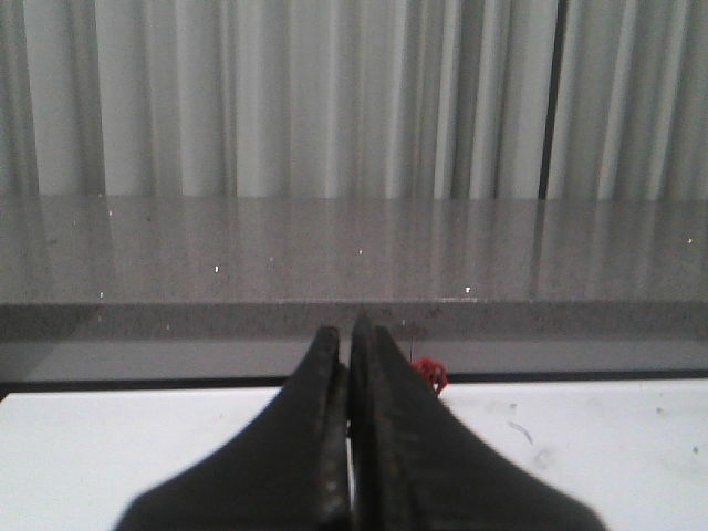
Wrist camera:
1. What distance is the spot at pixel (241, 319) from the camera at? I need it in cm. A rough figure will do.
57 cm
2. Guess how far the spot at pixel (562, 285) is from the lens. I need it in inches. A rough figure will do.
25 in
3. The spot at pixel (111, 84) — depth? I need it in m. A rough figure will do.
1.08 m
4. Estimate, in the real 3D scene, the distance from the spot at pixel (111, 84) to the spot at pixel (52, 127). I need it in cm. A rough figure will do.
15 cm
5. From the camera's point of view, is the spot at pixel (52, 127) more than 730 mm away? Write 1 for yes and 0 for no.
1
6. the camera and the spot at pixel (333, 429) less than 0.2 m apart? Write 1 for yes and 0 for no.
1
